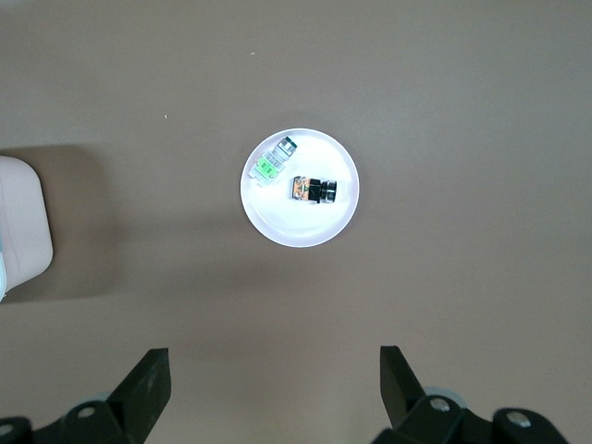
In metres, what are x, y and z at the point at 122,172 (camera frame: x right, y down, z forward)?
(-0.285, -0.083, 0.577)

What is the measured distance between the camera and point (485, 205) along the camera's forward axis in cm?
57.1

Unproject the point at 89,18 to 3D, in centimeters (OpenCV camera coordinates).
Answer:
(-32.1, -31.4, 54.4)

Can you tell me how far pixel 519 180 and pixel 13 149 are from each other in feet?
2.674

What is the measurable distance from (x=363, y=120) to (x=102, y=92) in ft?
1.354

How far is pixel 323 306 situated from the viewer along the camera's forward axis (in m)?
0.602

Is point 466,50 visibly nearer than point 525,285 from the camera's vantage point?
Yes

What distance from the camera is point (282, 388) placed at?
2.054 ft

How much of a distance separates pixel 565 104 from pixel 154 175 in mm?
653

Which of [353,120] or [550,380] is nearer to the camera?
[353,120]

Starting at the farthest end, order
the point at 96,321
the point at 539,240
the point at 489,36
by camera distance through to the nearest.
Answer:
the point at 96,321
the point at 539,240
the point at 489,36

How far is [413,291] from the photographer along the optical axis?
0.595m

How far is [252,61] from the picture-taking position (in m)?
0.548

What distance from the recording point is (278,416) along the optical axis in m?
0.634

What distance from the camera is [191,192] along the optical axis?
1.903ft

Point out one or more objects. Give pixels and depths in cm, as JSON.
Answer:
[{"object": "switch", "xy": [314, 190], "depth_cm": 54.5}]

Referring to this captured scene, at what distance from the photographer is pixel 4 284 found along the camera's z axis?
460 millimetres

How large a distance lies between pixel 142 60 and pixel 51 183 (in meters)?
0.251
